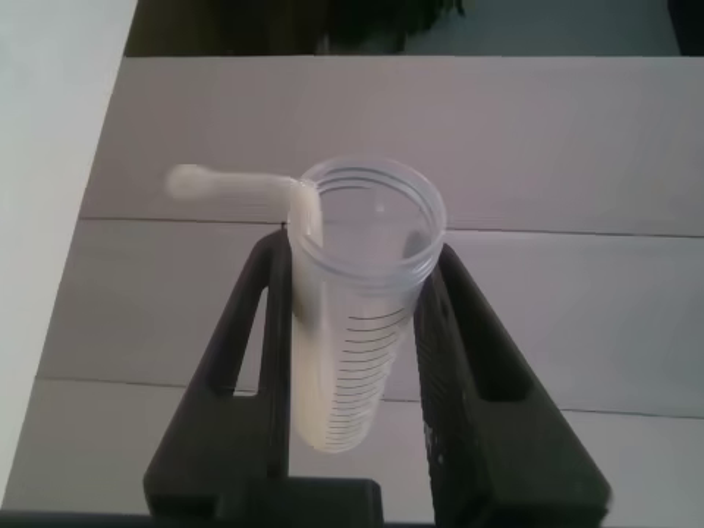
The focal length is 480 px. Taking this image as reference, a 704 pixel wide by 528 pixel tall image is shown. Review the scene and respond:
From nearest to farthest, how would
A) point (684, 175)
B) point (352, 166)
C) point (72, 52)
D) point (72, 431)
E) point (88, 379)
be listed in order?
1. point (352, 166)
2. point (72, 52)
3. point (72, 431)
4. point (88, 379)
5. point (684, 175)

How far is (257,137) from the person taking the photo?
113.5cm

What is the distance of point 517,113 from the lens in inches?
43.89

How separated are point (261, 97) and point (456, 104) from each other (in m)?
0.46

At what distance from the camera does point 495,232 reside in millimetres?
1164

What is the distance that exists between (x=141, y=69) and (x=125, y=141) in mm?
181

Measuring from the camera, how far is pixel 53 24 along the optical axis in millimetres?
313

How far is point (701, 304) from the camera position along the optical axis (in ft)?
3.89

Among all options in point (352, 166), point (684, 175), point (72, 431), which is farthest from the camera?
point (684, 175)

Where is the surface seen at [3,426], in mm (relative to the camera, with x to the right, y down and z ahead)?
(-214, 100, 272)

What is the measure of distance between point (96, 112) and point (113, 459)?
2.272ft

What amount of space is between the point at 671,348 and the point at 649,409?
6.12 inches

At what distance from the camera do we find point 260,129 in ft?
3.73

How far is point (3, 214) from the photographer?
10.65 inches

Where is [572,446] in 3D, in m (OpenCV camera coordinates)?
(0.033, 0.027, 0.073)

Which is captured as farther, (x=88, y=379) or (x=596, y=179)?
(x=596, y=179)

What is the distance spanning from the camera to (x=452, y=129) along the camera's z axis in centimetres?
112.8

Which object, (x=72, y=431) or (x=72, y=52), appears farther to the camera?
(x=72, y=431)

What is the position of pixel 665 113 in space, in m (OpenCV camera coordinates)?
(0.676, -0.326, 1.089)

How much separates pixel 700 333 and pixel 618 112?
1.835ft

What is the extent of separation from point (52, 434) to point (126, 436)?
14.4 centimetres

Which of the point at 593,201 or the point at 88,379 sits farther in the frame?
the point at 593,201

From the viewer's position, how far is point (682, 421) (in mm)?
1165
